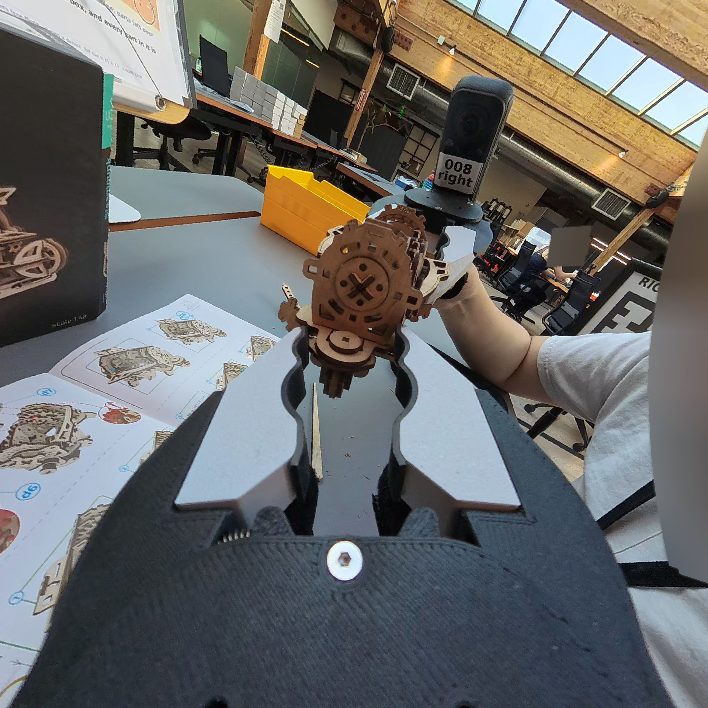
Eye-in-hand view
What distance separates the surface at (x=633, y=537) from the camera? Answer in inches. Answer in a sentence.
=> Relative to the camera, the surface at (x=633, y=537) sits at a depth of 10.1 inches.
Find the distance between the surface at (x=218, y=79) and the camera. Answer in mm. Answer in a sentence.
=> Measured from the camera, the surface at (x=218, y=79) is 3046 millimetres away.
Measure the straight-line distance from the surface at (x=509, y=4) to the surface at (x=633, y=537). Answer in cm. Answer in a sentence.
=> The distance separating the surface at (x=509, y=4) and the surface at (x=633, y=537) is roughly 764.1 centimetres.
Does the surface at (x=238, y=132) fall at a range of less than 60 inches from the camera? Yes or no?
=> No.
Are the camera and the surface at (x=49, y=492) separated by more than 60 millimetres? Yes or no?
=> Yes.
